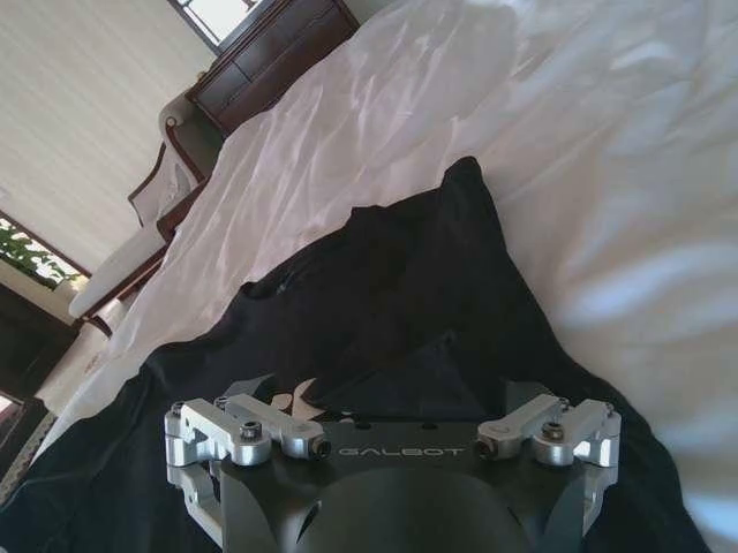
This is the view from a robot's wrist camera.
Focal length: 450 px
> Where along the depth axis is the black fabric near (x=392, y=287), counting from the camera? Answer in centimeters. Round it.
36 cm.
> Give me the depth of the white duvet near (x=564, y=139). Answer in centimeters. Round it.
35 cm.
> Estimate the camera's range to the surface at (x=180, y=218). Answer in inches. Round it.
71 in.
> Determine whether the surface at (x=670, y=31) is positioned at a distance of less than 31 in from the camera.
Yep.
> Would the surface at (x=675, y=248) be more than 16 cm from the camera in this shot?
Yep.
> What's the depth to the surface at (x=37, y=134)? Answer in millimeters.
3418 mm.
